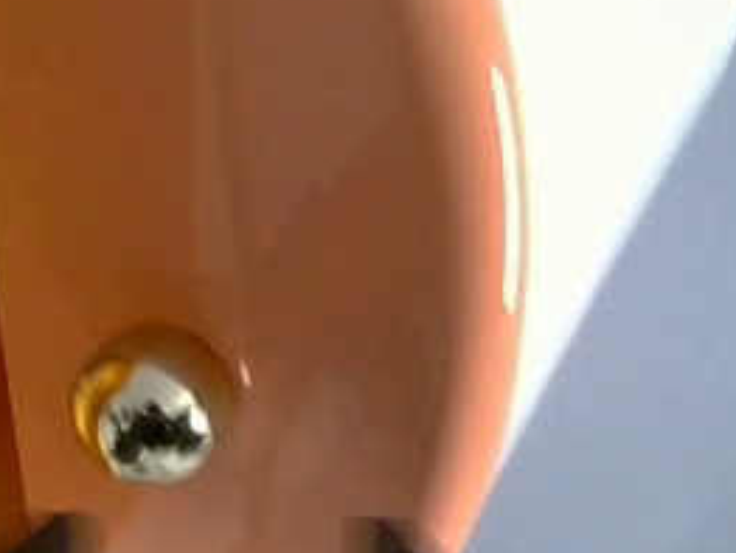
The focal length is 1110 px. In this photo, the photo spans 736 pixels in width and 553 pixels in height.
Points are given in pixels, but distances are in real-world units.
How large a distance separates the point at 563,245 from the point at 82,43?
0.068 m

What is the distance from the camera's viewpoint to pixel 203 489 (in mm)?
172

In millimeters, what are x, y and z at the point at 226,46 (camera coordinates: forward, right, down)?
(126, -16, -25)

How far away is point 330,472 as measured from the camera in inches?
6.19

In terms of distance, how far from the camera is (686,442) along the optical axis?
49.2 cm

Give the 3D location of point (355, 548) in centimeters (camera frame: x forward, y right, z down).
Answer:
(16.4, -0.2, 4.1)

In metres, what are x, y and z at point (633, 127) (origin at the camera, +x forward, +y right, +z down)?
(0.183, 0.041, -0.023)

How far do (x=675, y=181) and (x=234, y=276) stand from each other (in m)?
0.339

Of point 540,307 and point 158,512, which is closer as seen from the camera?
point 540,307

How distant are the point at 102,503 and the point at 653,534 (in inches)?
15.13

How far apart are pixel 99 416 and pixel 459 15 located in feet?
0.242

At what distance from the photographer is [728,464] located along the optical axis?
1.601ft

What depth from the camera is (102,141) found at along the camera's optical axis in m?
0.141

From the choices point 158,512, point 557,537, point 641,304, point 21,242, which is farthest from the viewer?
point 557,537

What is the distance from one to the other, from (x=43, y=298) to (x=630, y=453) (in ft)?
1.280

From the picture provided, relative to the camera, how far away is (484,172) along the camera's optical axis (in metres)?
0.126

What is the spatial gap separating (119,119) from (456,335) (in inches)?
1.95

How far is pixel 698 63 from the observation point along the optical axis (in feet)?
0.745

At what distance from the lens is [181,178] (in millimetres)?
139

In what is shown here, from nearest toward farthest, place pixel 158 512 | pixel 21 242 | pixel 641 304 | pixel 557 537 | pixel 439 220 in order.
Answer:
pixel 439 220 → pixel 21 242 → pixel 158 512 → pixel 641 304 → pixel 557 537

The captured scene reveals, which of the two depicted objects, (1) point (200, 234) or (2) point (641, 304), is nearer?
(1) point (200, 234)

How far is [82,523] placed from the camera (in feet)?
0.635

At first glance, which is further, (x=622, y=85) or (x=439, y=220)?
(x=622, y=85)
